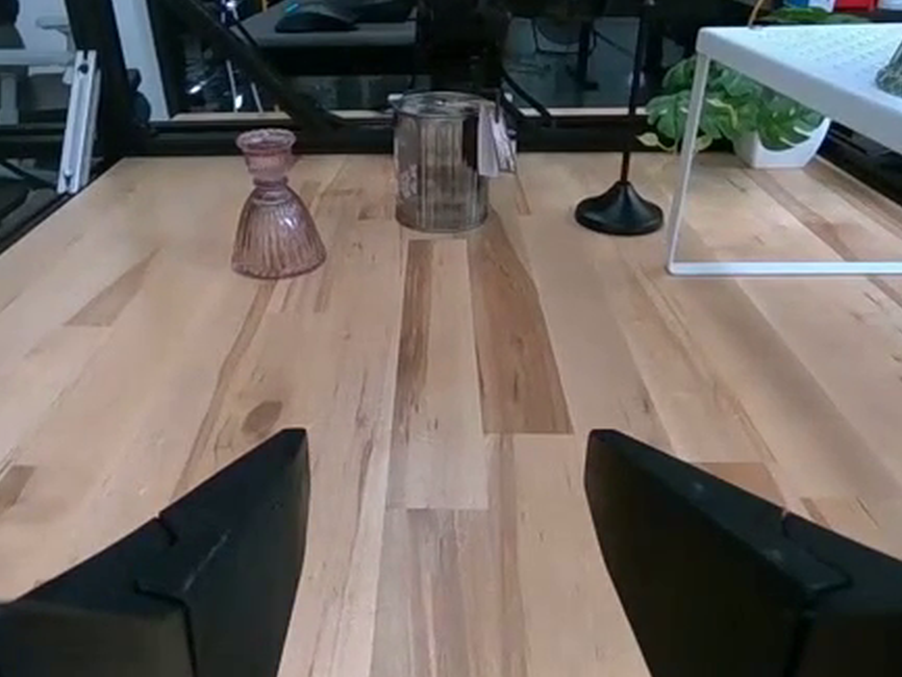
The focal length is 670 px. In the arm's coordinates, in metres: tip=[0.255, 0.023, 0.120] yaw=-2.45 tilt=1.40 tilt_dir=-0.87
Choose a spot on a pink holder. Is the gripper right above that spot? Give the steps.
Pink holder: at (278, 209)
Where the gripper would land: below the picture
Offset right in the picture ~ -0.097 m
Offset up in the picture ~ 0.369 m
Picture right, in the arm's axes = (cos(yaw), sin(yaw)) = (cos(-2.45), sin(-2.45)) = (-0.770, -0.638)
Picture up, in the arm's axes = (-sin(yaw), cos(yaw)) = (0.638, -0.770)
Move = offset right * picture right + offset up * picture up = -0.097 * (-0.770, -0.638) + 0.369 * (0.638, -0.770) = (0.310, -0.222) m
Target = tip + move = (0.255, 0.023) + (0.310, -0.222) = (0.565, -0.199) m
Distance to move = sqrt(0.310**2 + (-0.222)**2) = 0.381 m
Lined up (within 0.02 m)? 0.381 >= 0.02, so no
